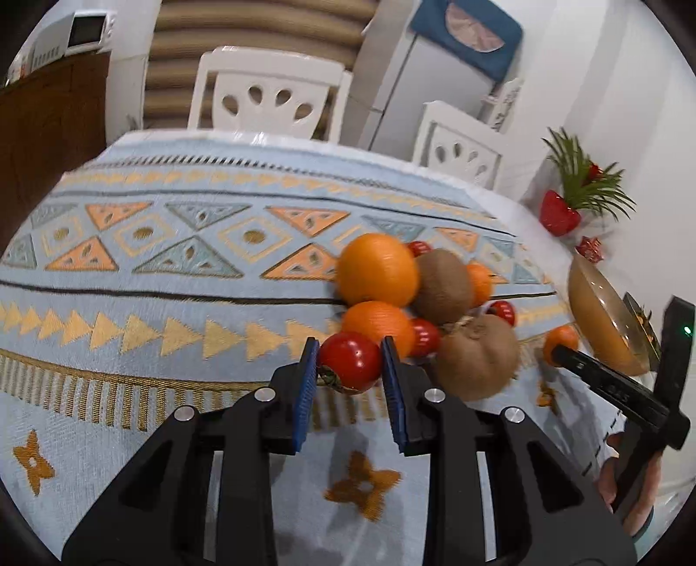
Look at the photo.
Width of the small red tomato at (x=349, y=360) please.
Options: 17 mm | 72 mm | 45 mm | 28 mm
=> 28 mm
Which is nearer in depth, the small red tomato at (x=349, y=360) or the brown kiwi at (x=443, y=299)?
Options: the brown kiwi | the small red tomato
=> the small red tomato
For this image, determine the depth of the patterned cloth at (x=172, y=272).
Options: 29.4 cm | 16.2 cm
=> 16.2 cm
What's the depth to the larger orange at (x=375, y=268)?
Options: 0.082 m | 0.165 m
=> 0.165 m
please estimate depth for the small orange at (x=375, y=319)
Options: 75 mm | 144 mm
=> 144 mm
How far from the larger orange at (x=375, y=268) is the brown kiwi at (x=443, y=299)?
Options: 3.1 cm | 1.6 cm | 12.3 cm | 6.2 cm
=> 6.2 cm
